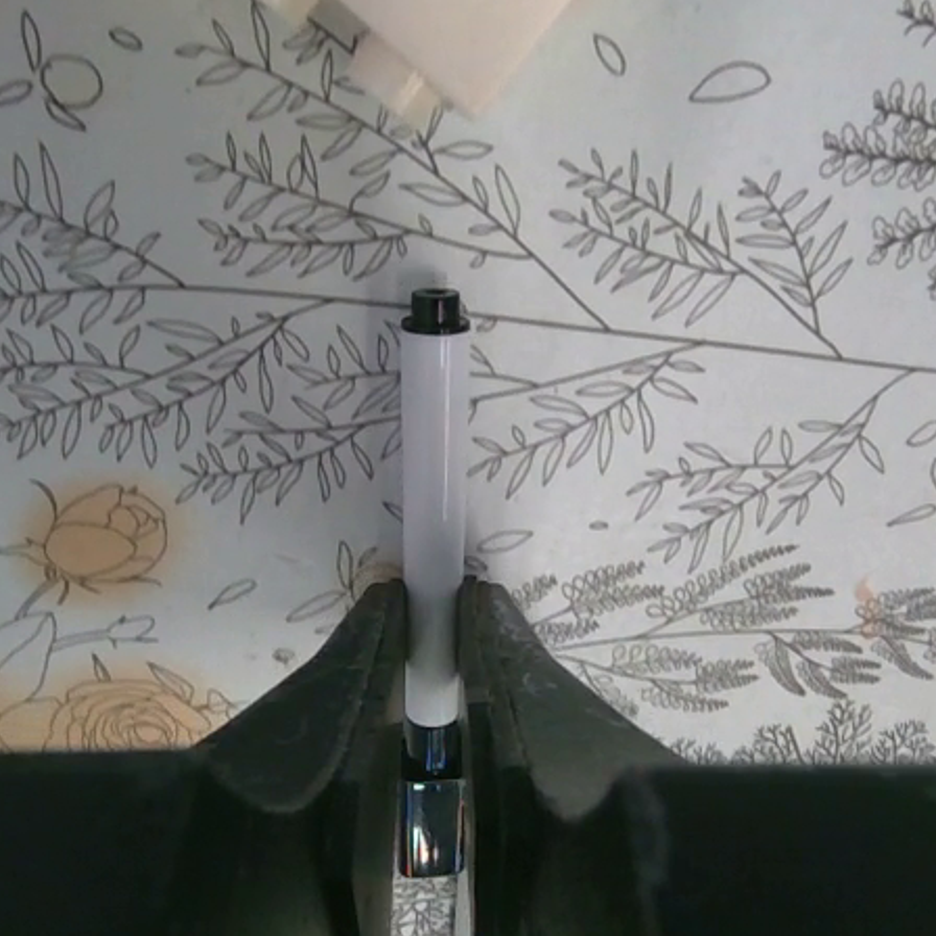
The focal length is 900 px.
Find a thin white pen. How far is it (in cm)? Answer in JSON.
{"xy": [435, 324], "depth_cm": 12.6}
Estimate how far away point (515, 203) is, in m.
0.127
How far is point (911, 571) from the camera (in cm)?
16.7
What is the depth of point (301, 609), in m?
0.150
